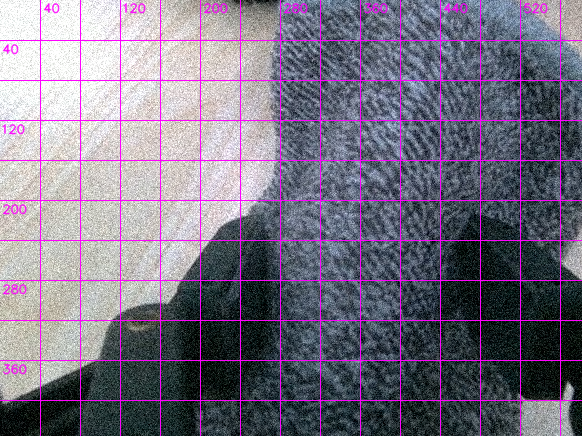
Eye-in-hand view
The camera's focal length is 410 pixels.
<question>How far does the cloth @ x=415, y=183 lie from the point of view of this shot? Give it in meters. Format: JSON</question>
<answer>{"answer_m": 0.083}</answer>
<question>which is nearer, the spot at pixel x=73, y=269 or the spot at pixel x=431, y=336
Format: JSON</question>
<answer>{"answer": "spot at pixel x=431, y=336"}</answer>
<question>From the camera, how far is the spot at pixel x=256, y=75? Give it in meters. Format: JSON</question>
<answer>{"answer_m": 0.147}</answer>
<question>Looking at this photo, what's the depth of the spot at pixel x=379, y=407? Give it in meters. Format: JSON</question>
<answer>{"answer_m": 0.079}</answer>
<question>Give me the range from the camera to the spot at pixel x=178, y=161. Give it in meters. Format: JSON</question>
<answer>{"answer_m": 0.137}</answer>
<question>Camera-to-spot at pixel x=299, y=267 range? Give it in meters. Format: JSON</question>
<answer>{"answer_m": 0.088}</answer>
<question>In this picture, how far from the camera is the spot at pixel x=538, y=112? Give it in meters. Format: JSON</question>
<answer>{"answer_m": 0.089}</answer>
